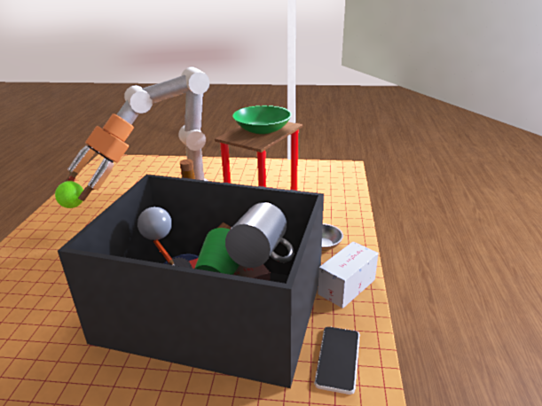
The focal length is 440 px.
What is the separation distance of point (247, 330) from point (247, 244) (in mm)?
144

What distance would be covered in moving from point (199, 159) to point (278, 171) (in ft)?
1.012

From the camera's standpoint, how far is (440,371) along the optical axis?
5.376 feet

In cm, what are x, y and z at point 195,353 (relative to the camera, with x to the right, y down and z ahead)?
(-13.2, 26.3, 76.9)

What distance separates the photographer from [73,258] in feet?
2.402

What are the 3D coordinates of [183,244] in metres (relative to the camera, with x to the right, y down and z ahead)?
(-0.209, 0.098, 1.045)

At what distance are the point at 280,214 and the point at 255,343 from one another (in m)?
0.242

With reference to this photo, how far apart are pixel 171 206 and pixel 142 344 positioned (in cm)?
32.0

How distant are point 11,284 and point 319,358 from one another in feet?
2.354

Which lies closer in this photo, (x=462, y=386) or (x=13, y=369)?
(x=13, y=369)

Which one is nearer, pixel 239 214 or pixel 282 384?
pixel 282 384

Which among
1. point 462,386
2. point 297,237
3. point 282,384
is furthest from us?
point 462,386

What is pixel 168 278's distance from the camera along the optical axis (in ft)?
2.283

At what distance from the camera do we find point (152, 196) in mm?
998

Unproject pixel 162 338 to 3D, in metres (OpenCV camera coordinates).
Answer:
(-0.190, 0.238, 0.773)

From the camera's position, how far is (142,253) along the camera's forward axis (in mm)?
986

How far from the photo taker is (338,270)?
0.903m

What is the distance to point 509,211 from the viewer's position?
2.626 metres

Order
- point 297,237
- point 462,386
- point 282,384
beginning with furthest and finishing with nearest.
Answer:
point 462,386 → point 297,237 → point 282,384

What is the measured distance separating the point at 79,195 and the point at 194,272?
62.5cm

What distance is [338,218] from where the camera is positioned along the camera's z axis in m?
1.222

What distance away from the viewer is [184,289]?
69.9cm
